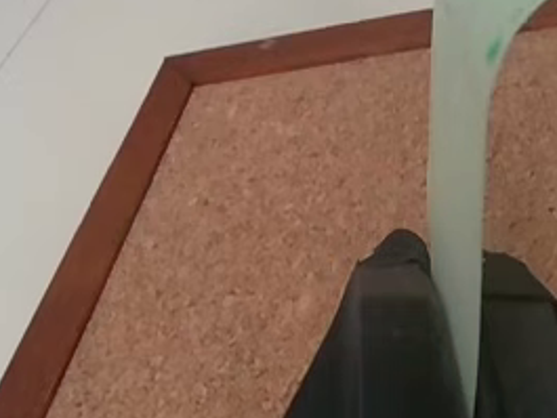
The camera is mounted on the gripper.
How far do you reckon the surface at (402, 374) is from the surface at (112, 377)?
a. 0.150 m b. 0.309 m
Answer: a
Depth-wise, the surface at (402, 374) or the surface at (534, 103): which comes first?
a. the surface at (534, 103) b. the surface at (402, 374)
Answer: b
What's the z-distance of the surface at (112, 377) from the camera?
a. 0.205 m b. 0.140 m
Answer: a
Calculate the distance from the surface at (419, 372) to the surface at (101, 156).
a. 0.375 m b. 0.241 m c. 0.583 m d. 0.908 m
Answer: b
